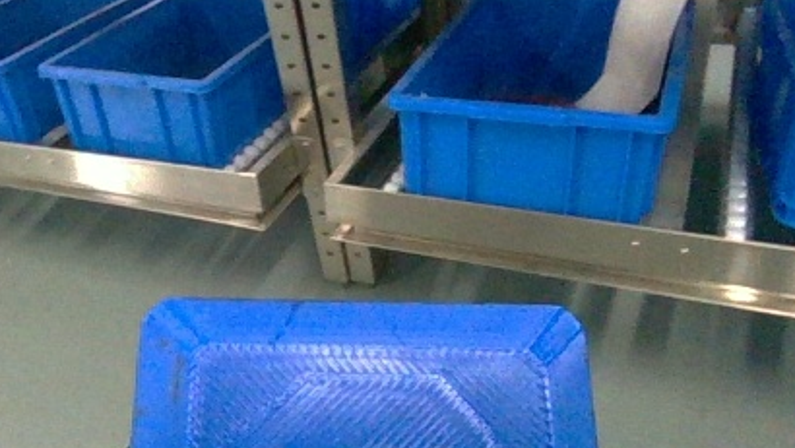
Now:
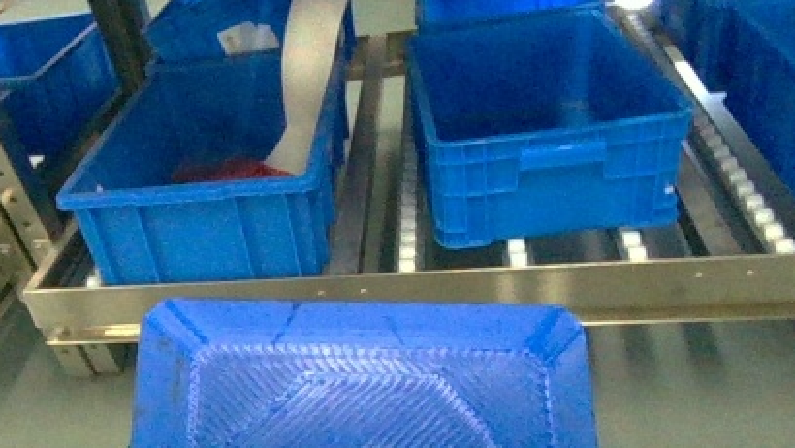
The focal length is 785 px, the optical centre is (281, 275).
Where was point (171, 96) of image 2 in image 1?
[489, 22]
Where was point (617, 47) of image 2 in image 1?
out of view
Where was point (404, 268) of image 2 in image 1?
[732, 236]
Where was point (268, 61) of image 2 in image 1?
[600, 1]
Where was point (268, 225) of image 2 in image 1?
[601, 162]
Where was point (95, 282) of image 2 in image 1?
[394, 187]
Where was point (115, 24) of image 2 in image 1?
out of view
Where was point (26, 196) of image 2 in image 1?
[343, 93]
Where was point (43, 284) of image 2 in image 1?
[344, 180]
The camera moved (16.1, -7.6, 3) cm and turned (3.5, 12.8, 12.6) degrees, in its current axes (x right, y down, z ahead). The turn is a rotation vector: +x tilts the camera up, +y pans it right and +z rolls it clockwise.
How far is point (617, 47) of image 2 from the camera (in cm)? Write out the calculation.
In image 1: out of view, so can't triangulate
Depth ≈ 119.7 cm
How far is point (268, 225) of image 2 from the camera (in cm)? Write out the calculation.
In image 1: (601, 162)
Lens distortion: small
Corrected for the turn = (601, 162) rotated by (-3.5, -12.8, -12.6) degrees = (386, 171)
Parallax in x = 386 − 268 = 118 px
Pixels from centre = 386 − 281 = 105 px
Depth = (focal length × move right − pixels from centre × move ahead) ÷ parallax = (785 × 16.1 − 105 × 3) ÷ 118 = (12638.5 − 315) ÷ 118 = 12323.5 ÷ 118 = 104.4 cm
